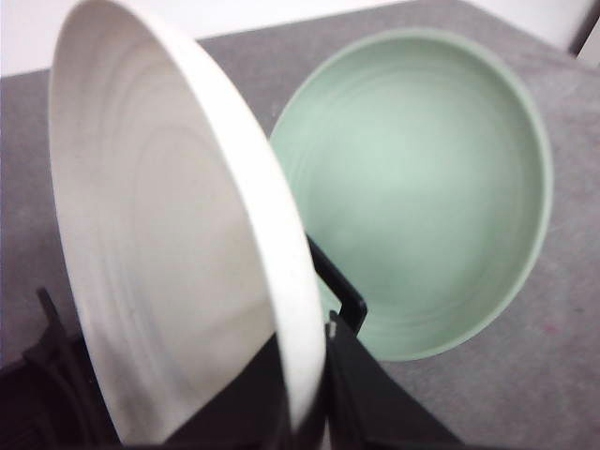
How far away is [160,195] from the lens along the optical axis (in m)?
0.18

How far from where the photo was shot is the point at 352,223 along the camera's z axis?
0.30 metres

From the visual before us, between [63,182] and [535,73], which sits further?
[535,73]

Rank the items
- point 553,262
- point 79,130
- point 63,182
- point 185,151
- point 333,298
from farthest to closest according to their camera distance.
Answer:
point 553,262 > point 333,298 > point 63,182 > point 79,130 > point 185,151

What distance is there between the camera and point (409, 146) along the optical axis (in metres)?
0.28

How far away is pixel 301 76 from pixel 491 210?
1.261 feet

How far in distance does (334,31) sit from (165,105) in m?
0.58

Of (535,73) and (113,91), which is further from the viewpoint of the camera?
(535,73)

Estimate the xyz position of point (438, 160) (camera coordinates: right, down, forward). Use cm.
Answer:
(8.0, -4.1, 27.2)

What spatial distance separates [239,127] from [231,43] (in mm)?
573

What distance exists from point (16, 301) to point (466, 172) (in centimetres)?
31.6

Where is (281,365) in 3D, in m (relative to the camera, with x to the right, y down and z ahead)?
(-0.007, 0.031, 0.093)

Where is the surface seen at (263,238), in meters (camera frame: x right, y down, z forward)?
(-0.009, 0.003, 0.081)

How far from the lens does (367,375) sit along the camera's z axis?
3.54 inches

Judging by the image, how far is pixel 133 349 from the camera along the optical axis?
223 millimetres

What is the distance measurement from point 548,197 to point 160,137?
0.609 ft

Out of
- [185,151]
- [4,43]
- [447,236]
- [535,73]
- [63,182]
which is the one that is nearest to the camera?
[185,151]

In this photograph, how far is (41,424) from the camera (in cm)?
24.2

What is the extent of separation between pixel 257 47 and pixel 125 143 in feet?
1.52

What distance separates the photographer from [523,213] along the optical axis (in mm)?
228

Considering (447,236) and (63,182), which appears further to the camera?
(447,236)

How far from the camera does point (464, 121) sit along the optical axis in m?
0.26

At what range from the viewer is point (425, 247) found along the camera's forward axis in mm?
274
